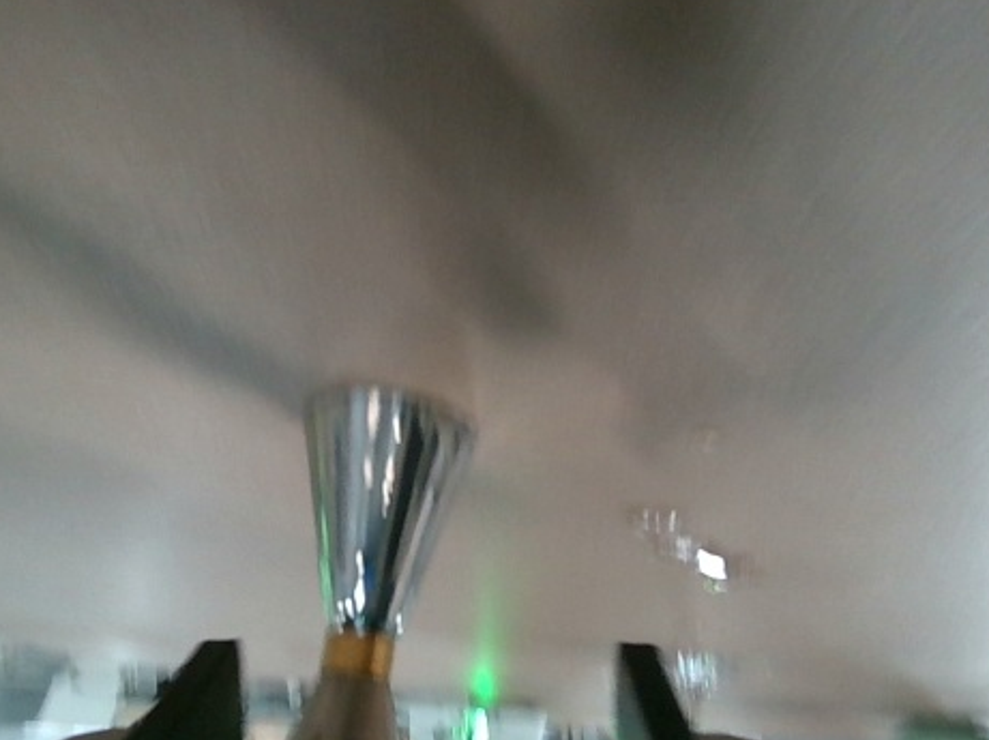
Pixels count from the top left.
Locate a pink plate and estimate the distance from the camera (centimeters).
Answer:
no pink plate in view
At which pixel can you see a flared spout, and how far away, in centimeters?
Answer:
(376, 490), 17.8 centimeters
